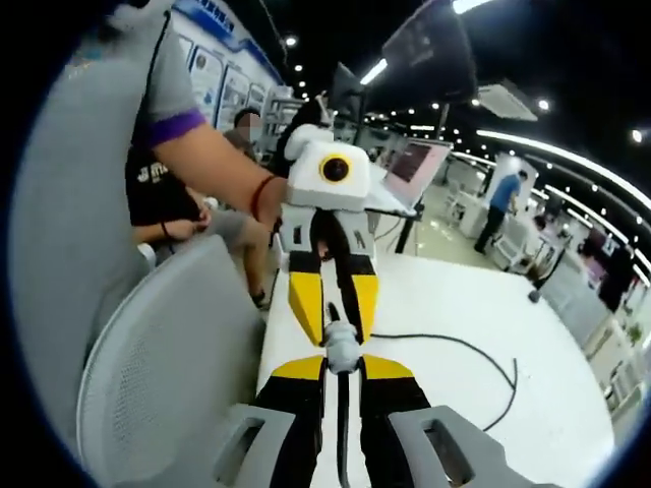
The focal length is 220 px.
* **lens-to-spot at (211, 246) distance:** 0.3 meters.
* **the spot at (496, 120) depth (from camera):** 2.9 meters.
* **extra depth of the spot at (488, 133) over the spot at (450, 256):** 0.8 meters.
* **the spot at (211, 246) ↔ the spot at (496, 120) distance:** 5.3 meters.
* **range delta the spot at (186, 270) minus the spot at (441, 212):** -4.2 meters.
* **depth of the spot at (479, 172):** 4.6 meters.
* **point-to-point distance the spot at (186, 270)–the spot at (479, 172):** 6.4 meters.
